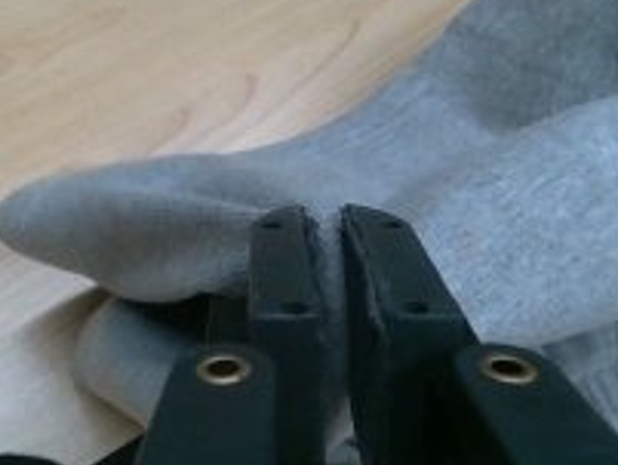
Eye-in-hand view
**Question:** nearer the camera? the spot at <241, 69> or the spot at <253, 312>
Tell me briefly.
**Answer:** The spot at <253, 312>, by the look of it.

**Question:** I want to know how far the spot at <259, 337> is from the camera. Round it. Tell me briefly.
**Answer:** Looks like 0.08 m.

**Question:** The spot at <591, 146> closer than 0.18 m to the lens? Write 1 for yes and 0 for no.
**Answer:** 1

